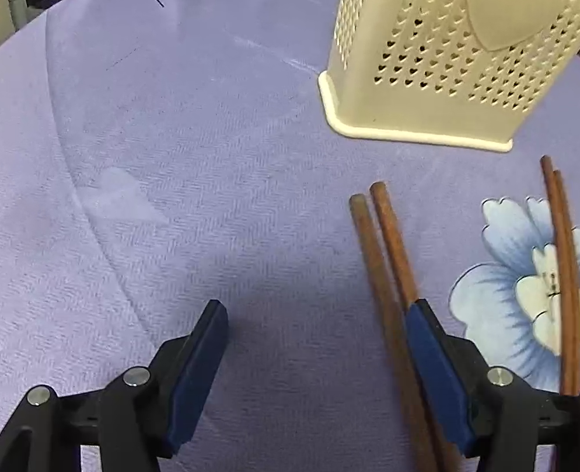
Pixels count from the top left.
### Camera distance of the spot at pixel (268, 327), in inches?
5.1 in

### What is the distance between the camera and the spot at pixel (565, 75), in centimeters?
29.8 cm

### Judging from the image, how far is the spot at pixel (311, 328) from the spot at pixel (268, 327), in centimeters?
1.6 cm

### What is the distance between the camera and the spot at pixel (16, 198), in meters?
0.139 m

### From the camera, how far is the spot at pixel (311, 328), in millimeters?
130 mm

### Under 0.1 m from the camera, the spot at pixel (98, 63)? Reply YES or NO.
NO

